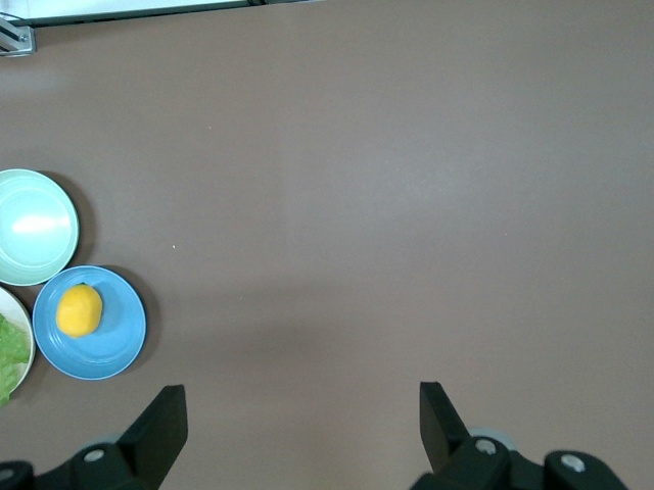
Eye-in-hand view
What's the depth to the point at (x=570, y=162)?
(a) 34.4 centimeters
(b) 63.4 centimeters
(b)
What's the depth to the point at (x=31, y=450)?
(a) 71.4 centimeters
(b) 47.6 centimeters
(a)
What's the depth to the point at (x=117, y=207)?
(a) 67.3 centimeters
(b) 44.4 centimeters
(a)
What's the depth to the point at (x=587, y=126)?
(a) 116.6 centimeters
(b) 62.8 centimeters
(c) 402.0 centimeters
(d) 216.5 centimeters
(b)
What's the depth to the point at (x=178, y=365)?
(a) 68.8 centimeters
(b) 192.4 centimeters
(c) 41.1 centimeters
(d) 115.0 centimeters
(a)
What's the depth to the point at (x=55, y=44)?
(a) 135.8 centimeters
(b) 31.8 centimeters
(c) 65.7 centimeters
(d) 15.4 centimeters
(c)
